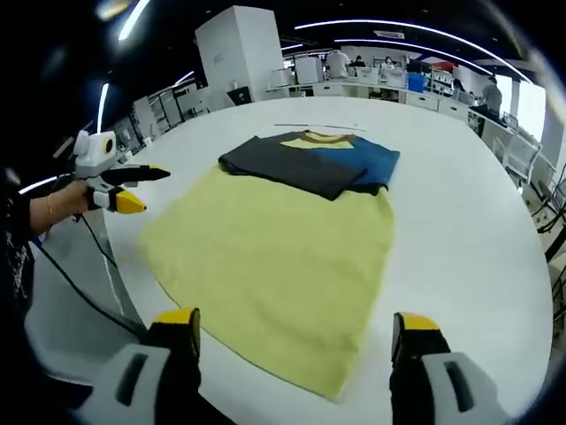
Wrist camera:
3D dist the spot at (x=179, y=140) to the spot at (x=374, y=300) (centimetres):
106.3
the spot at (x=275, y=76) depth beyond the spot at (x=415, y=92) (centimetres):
71.5
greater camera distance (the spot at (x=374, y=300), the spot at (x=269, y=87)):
spot at (x=269, y=87)
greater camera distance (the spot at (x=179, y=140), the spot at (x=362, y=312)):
spot at (x=179, y=140)
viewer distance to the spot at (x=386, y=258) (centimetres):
16.2
